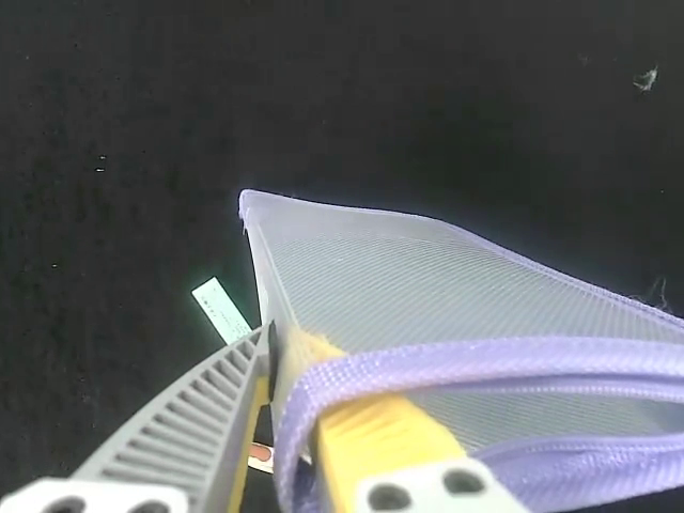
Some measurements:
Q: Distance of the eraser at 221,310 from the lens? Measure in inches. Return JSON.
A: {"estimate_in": 11.6}
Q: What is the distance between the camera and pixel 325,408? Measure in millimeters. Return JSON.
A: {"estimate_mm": 99}
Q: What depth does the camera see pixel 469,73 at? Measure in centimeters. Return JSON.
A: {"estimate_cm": 34.5}
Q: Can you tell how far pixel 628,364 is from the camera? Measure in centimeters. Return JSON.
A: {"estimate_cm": 11.8}
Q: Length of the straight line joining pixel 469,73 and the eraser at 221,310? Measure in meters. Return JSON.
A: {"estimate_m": 0.237}
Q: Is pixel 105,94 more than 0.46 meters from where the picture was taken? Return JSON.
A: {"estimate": false}
